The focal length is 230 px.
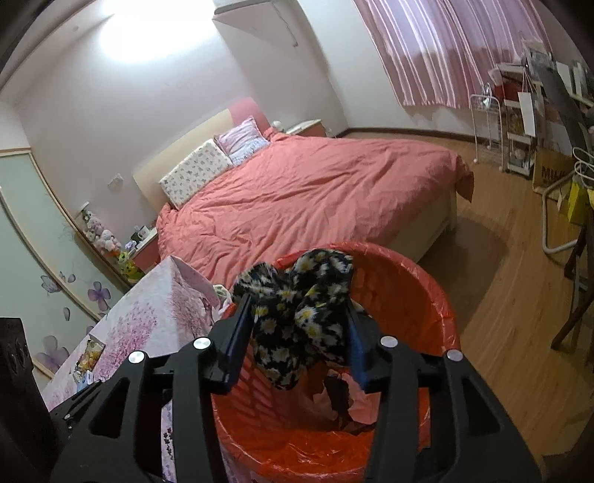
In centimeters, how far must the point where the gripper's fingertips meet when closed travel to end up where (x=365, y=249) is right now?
14.4

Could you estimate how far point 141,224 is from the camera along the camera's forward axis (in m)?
1.953

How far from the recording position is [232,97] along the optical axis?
1964 millimetres

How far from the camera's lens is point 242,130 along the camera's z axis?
201.1cm

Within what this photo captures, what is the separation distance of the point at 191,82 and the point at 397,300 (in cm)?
250.5

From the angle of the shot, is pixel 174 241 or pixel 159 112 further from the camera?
pixel 159 112

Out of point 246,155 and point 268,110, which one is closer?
point 246,155

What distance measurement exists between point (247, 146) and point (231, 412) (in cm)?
213.2

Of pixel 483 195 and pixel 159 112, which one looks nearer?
pixel 483 195

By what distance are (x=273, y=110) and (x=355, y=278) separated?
8.136 feet

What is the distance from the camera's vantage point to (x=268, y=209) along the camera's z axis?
1.039 m

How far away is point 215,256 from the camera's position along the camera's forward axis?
2.858 feet

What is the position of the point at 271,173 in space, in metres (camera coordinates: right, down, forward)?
(-0.164, -0.443, 1.418)

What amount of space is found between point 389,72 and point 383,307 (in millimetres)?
2311

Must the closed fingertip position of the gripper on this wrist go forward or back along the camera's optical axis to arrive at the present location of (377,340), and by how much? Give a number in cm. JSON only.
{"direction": "back", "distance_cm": 5.1}

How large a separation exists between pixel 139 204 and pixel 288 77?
7.028ft

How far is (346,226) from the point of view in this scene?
676 mm

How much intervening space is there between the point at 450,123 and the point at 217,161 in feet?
7.279

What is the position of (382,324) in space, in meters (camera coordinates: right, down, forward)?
(0.130, 0.124, 0.319)

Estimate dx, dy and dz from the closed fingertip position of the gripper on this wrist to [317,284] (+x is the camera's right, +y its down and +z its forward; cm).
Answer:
(0.9, -1.6, -1.8)

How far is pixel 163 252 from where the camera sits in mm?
1345

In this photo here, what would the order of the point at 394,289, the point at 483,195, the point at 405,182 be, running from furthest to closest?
the point at 483,195 > the point at 405,182 > the point at 394,289

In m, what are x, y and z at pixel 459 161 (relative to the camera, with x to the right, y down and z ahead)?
(0.688, -0.345, 0.751)

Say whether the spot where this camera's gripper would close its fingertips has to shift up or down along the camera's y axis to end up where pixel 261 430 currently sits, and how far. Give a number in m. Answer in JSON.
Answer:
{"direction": "down", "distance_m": 0.175}

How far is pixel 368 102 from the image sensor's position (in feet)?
7.302

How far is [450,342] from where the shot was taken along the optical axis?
0.138m

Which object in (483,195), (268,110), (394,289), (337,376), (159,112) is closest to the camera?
(394,289)
